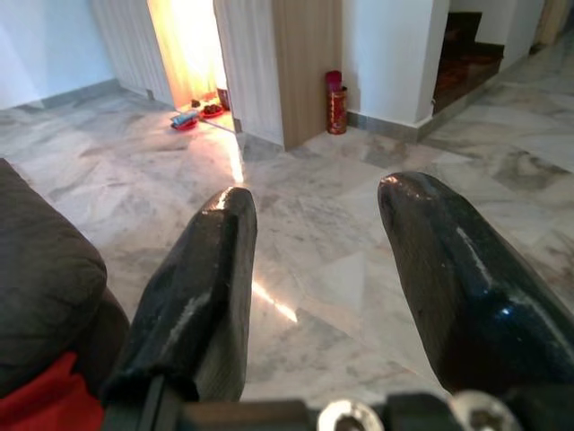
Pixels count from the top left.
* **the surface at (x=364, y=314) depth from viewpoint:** 1.005 meters.
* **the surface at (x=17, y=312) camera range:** 0.385 meters.
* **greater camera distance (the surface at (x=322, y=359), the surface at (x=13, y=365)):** The surface at (x=322, y=359).
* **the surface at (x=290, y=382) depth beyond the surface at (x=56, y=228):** 0.360 meters.
